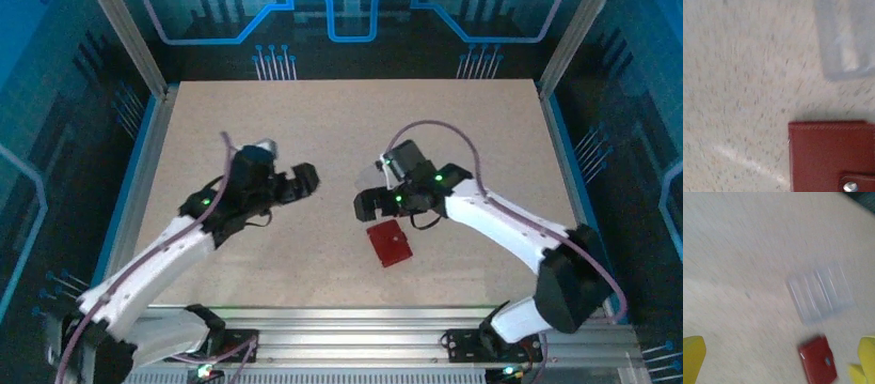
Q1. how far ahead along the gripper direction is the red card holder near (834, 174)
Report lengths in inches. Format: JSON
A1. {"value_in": 2.9}

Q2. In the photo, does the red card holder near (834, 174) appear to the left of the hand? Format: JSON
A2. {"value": false}

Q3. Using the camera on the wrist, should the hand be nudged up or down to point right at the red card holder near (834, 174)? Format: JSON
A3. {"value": "down"}

